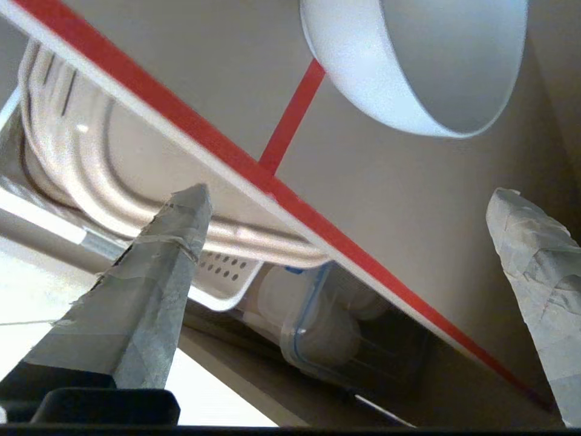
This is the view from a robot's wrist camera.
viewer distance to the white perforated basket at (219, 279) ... 0.448 m
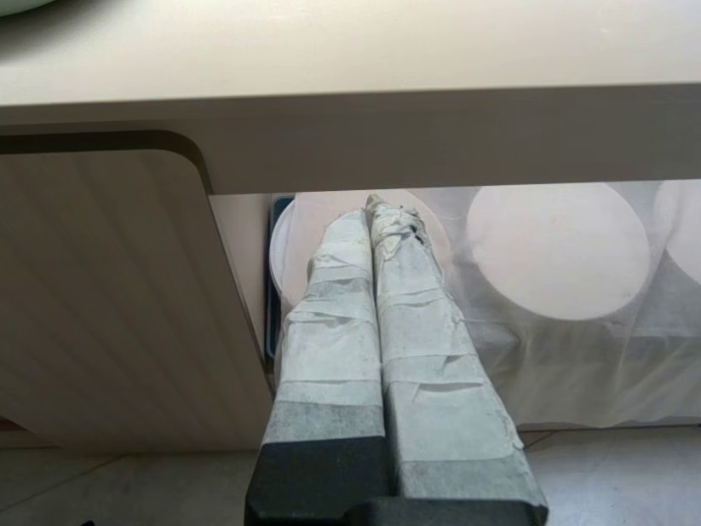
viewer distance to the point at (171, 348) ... 0.592 m
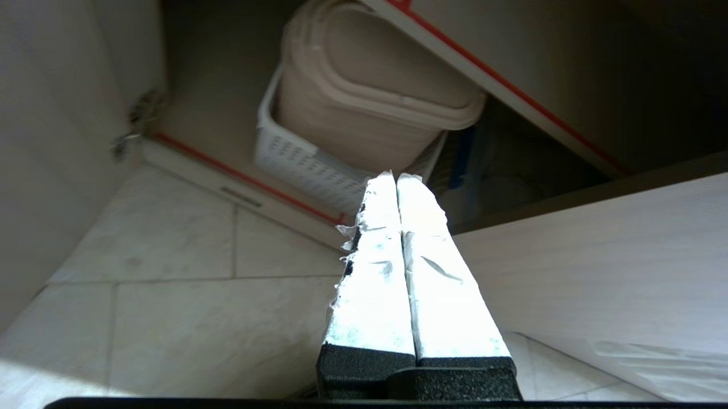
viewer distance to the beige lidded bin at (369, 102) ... 0.408 m
